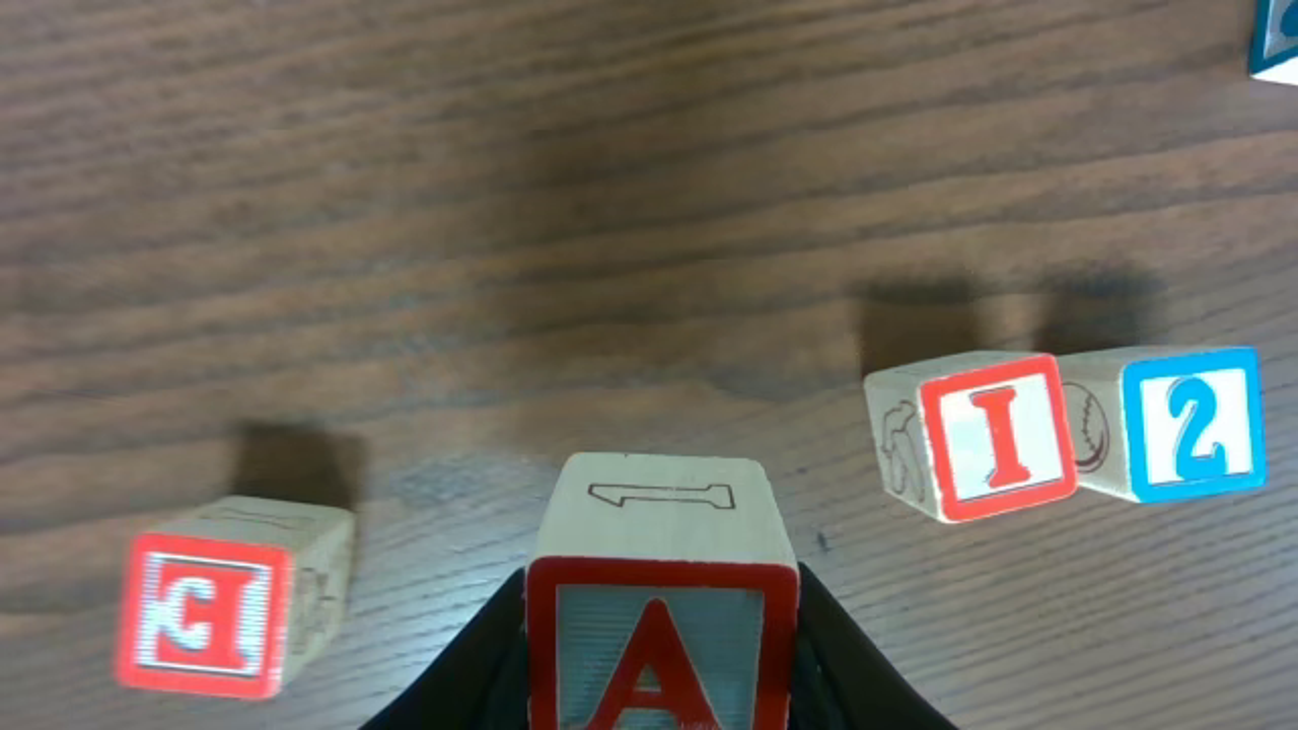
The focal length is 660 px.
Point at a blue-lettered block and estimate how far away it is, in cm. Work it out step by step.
Location: (1165, 402)
Edges: (1157, 347), (1172, 500)
Size in the image = sqrt((1172 - 1157)^2 + (500 - 347)^2) = 154 px
Actual size: about 3.2 cm
Depth = focal length * actual size / size in the image = 660 * 3.2 / 154 = 13.7 cm
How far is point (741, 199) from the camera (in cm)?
15.7
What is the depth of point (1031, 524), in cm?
16.4
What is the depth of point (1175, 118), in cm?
16.2
